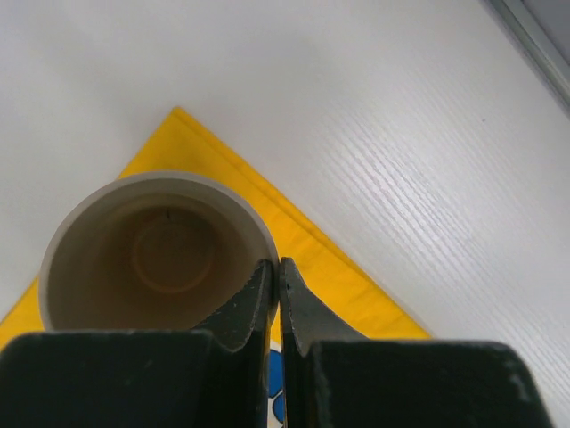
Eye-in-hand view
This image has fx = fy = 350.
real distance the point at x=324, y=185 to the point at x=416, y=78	9.6 centimetres
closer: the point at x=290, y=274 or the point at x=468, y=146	the point at x=290, y=274
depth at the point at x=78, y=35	23.5 centimetres
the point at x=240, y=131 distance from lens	24.5 centimetres
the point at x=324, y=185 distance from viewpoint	25.1 centimetres
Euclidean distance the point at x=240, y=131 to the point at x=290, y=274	15.0 centimetres
